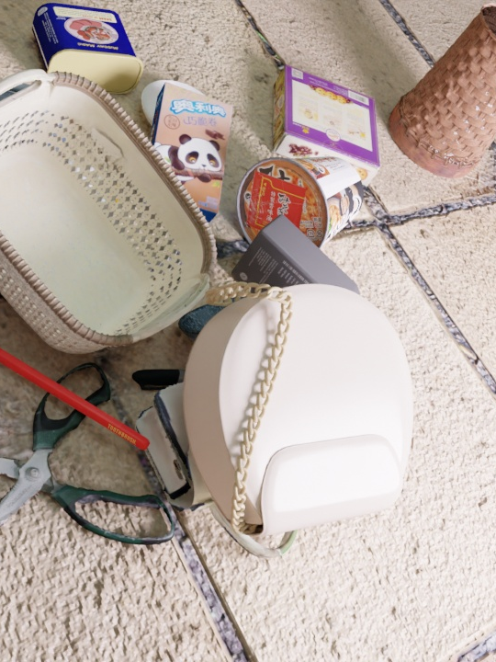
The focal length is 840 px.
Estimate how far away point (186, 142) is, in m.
0.962
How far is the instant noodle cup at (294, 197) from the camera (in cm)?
99.6
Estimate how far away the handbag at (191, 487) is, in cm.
77.9
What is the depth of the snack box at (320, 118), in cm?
115.0
